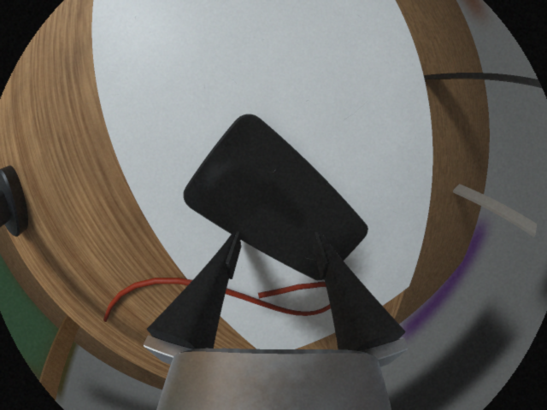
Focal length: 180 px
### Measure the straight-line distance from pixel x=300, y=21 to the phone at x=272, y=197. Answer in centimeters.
13.7 centimetres

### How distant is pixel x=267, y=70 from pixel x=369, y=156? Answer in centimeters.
10.6 centimetres

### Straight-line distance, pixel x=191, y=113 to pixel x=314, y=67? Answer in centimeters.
9.1 centimetres

